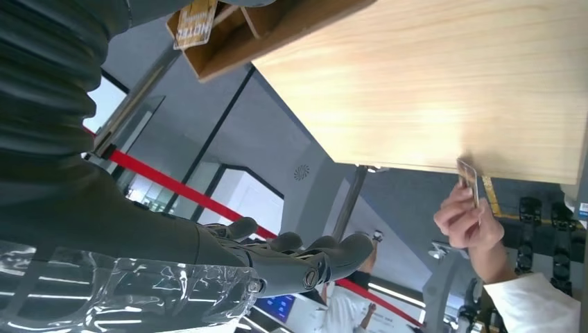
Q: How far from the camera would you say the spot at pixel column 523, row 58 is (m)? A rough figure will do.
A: around 0.26 metres
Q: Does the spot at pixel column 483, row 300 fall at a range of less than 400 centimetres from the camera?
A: yes
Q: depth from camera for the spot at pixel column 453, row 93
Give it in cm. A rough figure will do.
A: around 32 centimetres
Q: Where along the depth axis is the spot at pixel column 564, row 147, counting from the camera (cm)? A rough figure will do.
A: around 33 centimetres
